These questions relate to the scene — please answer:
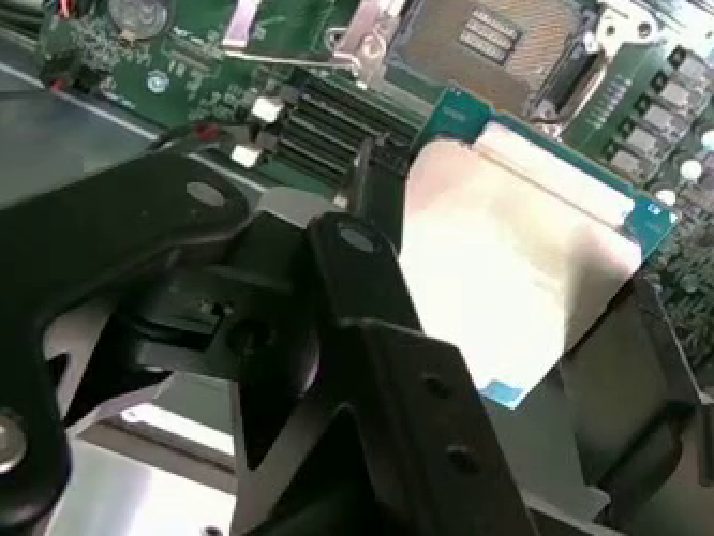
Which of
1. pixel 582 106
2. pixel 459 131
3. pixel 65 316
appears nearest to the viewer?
pixel 65 316

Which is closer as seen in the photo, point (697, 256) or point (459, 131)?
point (459, 131)

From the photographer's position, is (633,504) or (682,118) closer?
(633,504)

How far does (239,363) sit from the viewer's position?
0.111 metres

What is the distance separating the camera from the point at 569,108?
1.026 feet

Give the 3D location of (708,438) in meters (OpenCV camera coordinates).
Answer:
(0.049, 0.024, 0.112)

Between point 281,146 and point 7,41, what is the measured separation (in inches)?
4.40

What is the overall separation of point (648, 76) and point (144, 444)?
21.7 cm

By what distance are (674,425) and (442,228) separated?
0.049 m

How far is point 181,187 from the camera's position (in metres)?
0.107

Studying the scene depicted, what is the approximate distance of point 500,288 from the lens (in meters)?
0.149

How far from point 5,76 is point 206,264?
0.823ft

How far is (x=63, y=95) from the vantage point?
32.6 centimetres

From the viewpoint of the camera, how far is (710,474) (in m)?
0.104

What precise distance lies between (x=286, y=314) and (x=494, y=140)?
5.2 cm

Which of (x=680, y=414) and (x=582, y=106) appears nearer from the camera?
(x=680, y=414)

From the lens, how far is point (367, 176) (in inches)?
5.45

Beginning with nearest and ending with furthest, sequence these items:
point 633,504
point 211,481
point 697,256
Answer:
point 633,504 → point 211,481 → point 697,256

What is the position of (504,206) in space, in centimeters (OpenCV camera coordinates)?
(2.5, -1.0, 14.2)

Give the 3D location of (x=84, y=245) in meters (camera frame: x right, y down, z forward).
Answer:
(-0.028, -0.002, 0.090)

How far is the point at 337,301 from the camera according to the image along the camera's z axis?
0.098 metres

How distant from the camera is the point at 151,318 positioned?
0.347ft

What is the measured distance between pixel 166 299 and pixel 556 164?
72 millimetres
